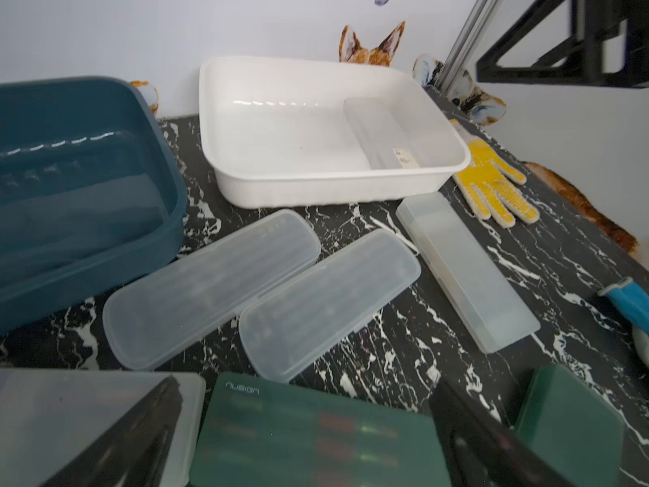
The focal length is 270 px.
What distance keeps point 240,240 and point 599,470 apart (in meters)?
0.37

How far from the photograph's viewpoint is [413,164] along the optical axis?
0.40 metres

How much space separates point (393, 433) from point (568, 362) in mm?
246

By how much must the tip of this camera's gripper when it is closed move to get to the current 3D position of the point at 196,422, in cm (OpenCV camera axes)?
(-8.9, 7.6, 10.3)

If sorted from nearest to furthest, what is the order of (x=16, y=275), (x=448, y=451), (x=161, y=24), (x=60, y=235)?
1. (x=448, y=451)
2. (x=16, y=275)
3. (x=60, y=235)
4. (x=161, y=24)

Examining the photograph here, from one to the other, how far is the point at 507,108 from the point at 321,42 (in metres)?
0.42

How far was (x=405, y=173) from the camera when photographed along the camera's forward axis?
33.5cm

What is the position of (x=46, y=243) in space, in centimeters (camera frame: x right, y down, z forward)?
(-27.8, 0.0, 25.6)

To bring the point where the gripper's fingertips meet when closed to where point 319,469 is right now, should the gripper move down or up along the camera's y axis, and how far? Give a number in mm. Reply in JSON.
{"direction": "down", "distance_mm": 107}

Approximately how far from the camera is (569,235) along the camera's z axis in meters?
0.45

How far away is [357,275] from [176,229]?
190mm

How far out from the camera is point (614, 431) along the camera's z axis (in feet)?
0.87

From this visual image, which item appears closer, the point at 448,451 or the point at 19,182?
the point at 448,451

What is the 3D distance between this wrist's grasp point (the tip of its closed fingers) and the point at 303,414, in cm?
14.6

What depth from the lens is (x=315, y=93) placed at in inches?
17.94

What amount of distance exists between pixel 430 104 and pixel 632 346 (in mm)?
392

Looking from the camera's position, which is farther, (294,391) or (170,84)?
(170,84)

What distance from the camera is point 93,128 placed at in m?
0.32

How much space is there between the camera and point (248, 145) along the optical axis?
1.267 feet

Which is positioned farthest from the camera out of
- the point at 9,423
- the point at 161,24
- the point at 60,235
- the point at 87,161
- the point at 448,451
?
the point at 161,24

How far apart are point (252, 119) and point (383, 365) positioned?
36.9 cm

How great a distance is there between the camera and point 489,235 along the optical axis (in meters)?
0.41

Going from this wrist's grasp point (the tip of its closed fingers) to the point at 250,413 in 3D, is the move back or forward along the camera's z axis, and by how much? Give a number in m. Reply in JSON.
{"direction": "forward", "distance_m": 0.113}

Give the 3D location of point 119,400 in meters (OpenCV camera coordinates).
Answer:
(-0.151, 0.108, 0.194)

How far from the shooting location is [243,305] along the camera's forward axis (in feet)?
0.88

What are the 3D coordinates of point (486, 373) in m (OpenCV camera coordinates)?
(0.170, 0.128, 0.300)

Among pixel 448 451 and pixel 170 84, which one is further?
pixel 170 84
